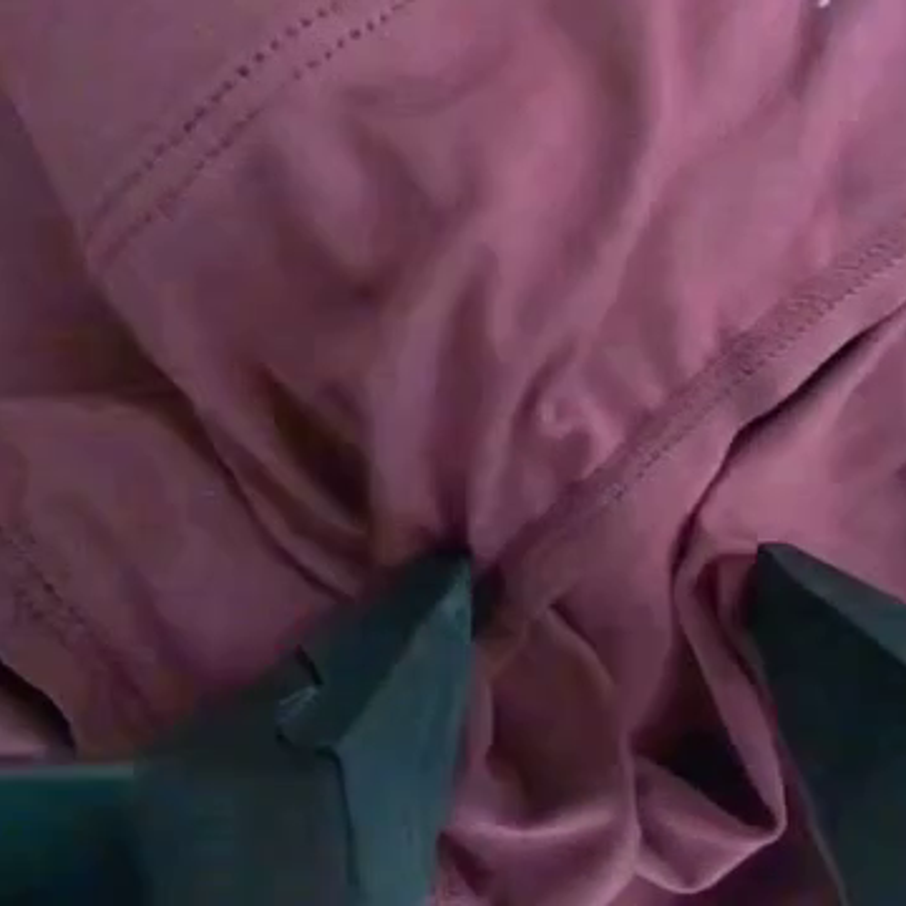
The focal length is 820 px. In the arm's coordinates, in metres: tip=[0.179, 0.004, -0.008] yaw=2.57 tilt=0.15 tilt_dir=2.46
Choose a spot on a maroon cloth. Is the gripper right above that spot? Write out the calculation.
Maroon cloth: pixel (280, 290)
Going straight down, the gripper lands at: (633, 591)
Offset right in the image ≈ -0.040 m
Offset up in the image ≈ 0.042 m
Image right, in the arm's axes = (cos(yaw), sin(yaw)) = (cos(2.57), sin(2.57)) = (-0.841, 0.541)
Image up, in the arm's axes = (-sin(yaw), cos(yaw)) = (-0.541, -0.841)
Move = offset right × image right + offset up × image up = -0.040 × (-0.841, 0.541) + 0.042 × (-0.541, -0.841) = (0.011, -0.057) m
Goal = tip + move = (0.179, 0.004) + (0.011, -0.057) = (0.190, -0.053) m
Distance to move = √(0.011² + (-0.057)²) = 0.058 m
Lined up (within 0.02 m)? 0.058 ≥ 0.02, so no
